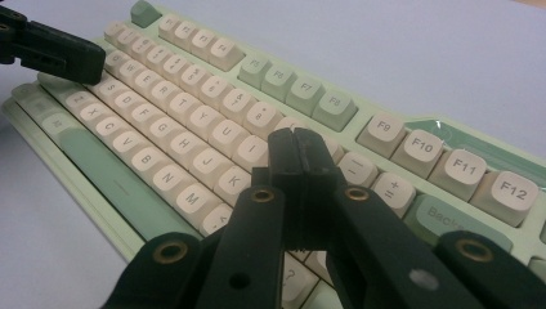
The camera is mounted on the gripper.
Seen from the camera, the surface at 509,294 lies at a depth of 4.6 cm.
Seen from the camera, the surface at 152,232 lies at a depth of 12.8 cm.
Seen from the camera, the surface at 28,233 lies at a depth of 16.1 cm.
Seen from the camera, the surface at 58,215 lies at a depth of 16.6 cm.
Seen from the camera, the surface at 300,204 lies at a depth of 7.9 cm.
